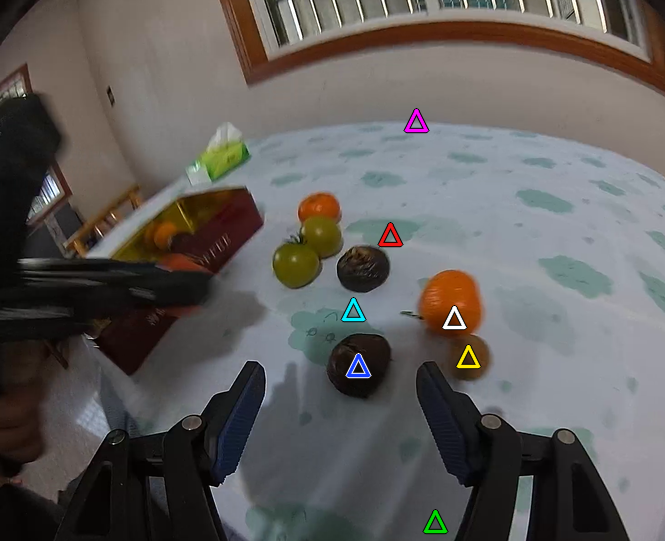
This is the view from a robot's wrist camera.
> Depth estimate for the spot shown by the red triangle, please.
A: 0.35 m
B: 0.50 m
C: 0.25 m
C
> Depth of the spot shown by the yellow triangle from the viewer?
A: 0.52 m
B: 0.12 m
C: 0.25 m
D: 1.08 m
B
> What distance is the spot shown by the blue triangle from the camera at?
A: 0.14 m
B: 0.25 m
A
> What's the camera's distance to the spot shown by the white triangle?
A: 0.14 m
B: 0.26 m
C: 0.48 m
A
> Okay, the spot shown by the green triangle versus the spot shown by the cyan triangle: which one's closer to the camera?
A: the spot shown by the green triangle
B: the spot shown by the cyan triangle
A
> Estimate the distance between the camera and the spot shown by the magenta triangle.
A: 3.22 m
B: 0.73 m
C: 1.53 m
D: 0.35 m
B
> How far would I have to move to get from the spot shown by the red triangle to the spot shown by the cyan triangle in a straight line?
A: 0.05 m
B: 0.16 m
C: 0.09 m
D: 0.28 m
C
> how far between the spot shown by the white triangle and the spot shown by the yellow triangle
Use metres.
0.02 m.
